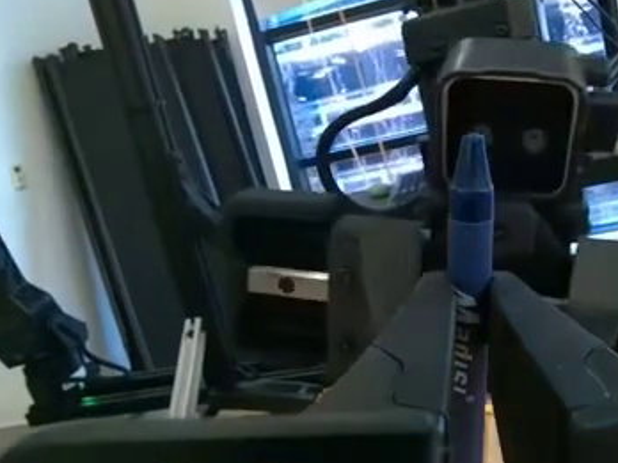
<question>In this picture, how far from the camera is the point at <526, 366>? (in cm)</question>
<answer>6.9 cm</answer>
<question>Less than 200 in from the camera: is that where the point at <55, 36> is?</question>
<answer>yes</answer>
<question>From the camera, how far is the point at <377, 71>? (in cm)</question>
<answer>338.7 cm</answer>
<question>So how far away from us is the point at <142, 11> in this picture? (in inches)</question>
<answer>131.2 in</answer>
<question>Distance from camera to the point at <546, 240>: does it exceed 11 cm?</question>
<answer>yes</answer>
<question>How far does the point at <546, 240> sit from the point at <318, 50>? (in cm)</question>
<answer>349.0 cm</answer>
